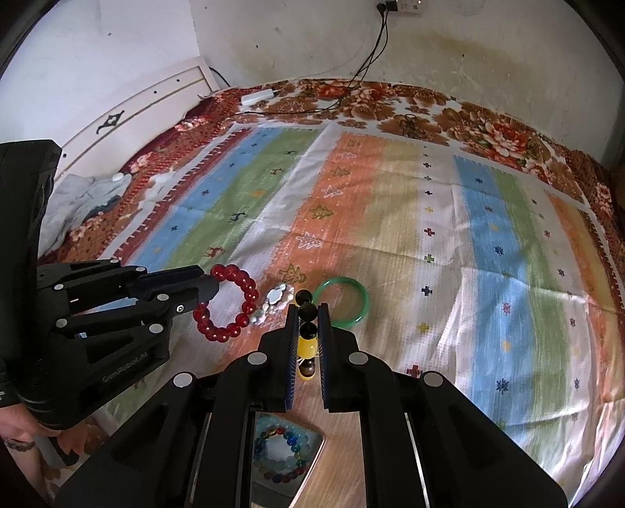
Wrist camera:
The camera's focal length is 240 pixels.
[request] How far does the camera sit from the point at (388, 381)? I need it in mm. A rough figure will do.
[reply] ~68 millimetres.
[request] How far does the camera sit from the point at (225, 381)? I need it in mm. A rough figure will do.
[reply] ~66 millimetres.
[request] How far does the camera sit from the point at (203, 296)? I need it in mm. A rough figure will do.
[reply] ~145 millimetres.
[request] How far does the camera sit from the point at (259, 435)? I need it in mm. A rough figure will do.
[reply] ~207 millimetres.
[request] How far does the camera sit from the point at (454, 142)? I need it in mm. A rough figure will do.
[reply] ~582 millimetres.
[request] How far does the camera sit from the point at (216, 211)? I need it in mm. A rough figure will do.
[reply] ~446 millimetres.
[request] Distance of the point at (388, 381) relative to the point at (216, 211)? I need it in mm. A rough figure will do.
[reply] ~454 millimetres.
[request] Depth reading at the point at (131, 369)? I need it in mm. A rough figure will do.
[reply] ~67 millimetres.
